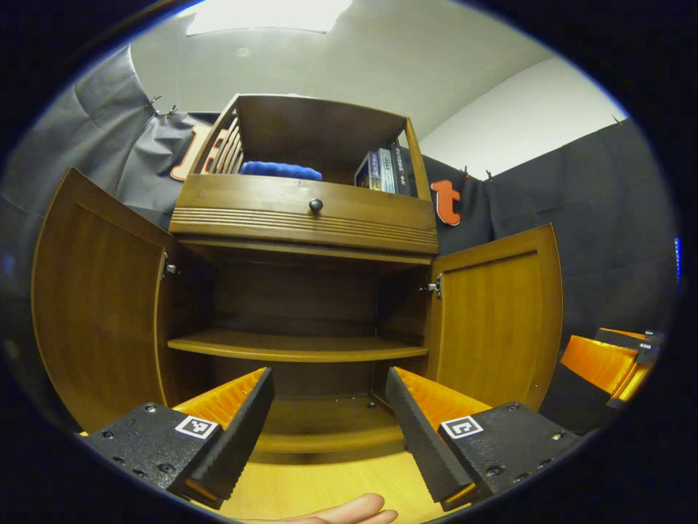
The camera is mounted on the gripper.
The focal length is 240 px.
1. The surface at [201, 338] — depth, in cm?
38.5 cm
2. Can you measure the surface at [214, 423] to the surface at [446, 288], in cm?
43.4 cm
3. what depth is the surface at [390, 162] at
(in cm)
63.9 cm
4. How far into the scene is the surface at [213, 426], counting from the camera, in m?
0.056 m
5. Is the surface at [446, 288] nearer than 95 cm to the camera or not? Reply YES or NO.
YES
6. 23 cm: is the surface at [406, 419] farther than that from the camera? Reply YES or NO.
NO
